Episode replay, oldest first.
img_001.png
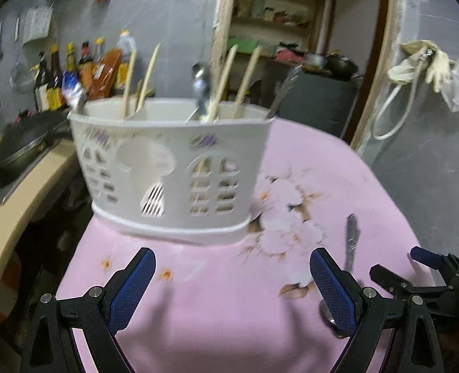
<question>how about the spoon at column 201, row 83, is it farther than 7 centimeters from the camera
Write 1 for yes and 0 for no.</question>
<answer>1</answer>
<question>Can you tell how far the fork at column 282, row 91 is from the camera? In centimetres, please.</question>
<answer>14 centimeters.</answer>
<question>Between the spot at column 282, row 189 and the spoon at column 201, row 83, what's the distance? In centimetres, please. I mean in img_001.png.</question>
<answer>18 centimeters.</answer>
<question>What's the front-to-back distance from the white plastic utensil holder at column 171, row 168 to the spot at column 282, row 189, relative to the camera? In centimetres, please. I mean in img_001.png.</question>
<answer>14 centimeters.</answer>
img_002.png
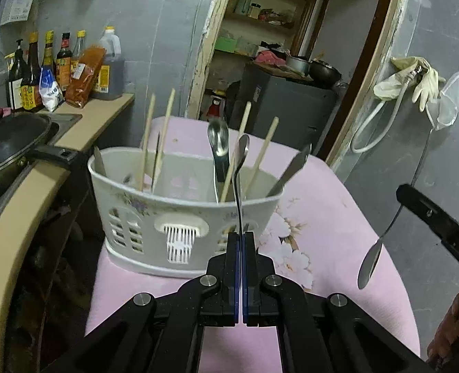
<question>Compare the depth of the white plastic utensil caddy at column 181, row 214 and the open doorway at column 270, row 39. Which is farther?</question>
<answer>The open doorway.</answer>
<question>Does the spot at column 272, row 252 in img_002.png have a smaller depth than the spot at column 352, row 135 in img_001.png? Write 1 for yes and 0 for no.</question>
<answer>1</answer>
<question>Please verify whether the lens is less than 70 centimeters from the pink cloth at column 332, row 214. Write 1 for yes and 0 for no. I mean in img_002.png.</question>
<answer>1</answer>
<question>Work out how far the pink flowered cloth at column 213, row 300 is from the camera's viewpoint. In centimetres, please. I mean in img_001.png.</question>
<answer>15 centimeters.</answer>
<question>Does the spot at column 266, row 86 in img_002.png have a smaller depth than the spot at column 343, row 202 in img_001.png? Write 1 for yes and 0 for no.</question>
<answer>0</answer>
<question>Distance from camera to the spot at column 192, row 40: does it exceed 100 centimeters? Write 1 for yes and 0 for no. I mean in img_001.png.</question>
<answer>0</answer>
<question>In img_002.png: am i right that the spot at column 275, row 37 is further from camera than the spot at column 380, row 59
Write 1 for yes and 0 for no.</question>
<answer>1</answer>
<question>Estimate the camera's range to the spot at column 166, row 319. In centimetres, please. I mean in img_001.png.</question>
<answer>13 centimeters.</answer>
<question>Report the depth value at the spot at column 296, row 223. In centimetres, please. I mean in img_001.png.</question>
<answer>23 centimeters.</answer>
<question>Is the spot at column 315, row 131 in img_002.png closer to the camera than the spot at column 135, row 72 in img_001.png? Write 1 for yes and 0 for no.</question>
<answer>0</answer>
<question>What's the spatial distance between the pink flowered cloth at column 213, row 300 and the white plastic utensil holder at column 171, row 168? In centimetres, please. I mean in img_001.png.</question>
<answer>11 centimeters.</answer>
